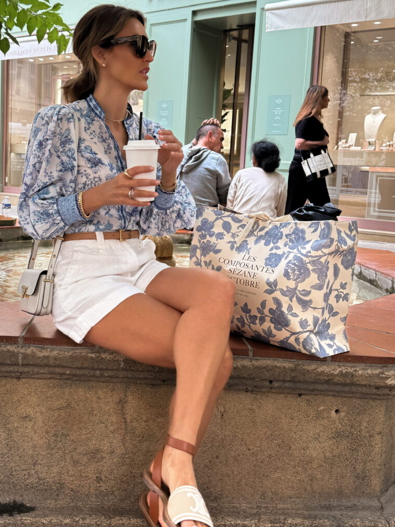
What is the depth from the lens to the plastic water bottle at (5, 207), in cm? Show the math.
Edges: (6, 196), (6, 216)
Physical size across the view ≈ 24.2 cm
Size in the image = 216 - 196 = 20 px
Focal length ≈ 620 px
Depth = focal length * physical size / size in the image = 620 * 24.2 / 20 = 750.2 cm
